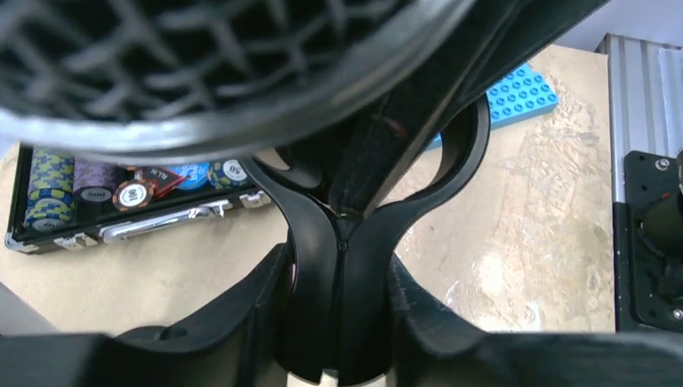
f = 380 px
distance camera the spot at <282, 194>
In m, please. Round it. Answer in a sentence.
The camera is 0.10 m from the spot at <282, 194>.
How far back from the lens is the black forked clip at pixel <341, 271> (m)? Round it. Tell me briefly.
0.10 m, roughly.
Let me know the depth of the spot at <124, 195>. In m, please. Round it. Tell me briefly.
Roughly 0.41 m from the viewpoint.
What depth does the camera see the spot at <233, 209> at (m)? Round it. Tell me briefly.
Roughly 0.43 m.
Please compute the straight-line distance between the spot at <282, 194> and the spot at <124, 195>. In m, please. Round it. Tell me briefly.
About 0.37 m apart.
